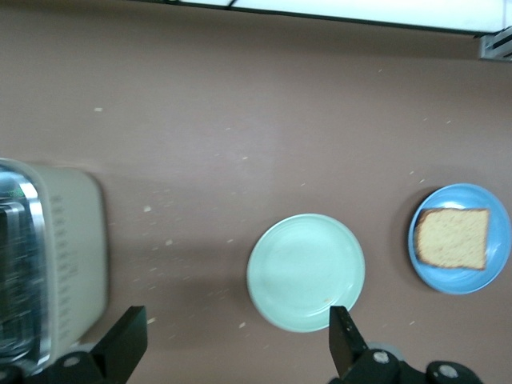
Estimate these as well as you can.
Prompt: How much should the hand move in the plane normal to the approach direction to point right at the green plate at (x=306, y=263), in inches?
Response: 4 inches right, 3 inches down

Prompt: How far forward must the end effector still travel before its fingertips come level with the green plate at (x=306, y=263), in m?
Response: 0.36 meters

